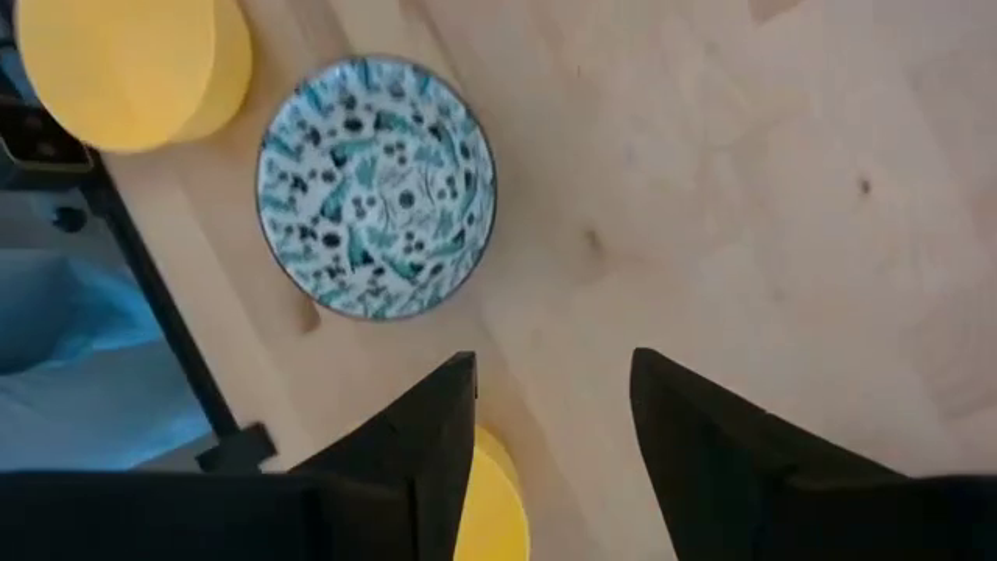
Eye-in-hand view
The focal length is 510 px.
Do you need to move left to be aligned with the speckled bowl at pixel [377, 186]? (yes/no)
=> yes
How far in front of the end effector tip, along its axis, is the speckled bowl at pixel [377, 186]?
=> Still 18.6 centimeters.
